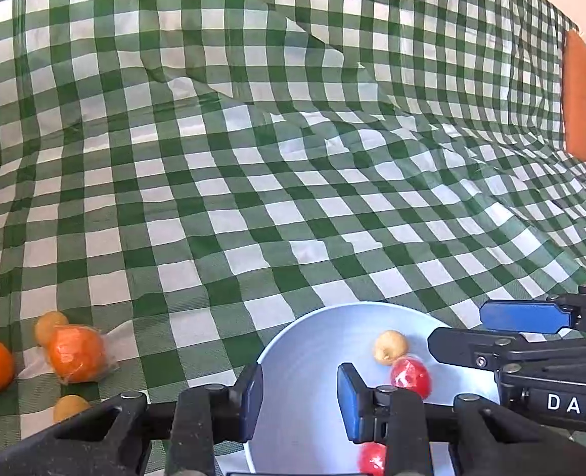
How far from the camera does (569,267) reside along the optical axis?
1.291 ft

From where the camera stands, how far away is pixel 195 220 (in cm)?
35.4

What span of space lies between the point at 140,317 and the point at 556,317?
275 millimetres

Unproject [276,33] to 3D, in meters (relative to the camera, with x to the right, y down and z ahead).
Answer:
(-0.025, -0.300, 0.490)

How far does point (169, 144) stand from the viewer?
435 millimetres

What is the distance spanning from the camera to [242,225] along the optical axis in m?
0.362

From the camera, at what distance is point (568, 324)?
0.159m

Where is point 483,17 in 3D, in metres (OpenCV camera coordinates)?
(0.401, -0.492, 0.636)

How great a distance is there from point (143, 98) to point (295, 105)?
212 mm

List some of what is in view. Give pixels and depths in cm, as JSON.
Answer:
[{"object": "small tan fruit", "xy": [390, 346], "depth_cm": 25.7}, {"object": "light blue plate", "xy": [312, 347], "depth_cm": 25.3}, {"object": "red wrapped fruit", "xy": [410, 378], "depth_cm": 22.9}]

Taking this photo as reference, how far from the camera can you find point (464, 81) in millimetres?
683

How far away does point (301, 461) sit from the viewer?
0.196 m

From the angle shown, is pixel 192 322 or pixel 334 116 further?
pixel 334 116

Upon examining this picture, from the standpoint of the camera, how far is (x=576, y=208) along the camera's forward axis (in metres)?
0.614

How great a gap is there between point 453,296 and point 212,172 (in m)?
0.294

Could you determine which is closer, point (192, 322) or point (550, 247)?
point (192, 322)

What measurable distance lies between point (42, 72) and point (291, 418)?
481 millimetres

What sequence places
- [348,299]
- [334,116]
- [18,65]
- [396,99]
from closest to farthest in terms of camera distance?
[348,299] → [18,65] → [334,116] → [396,99]
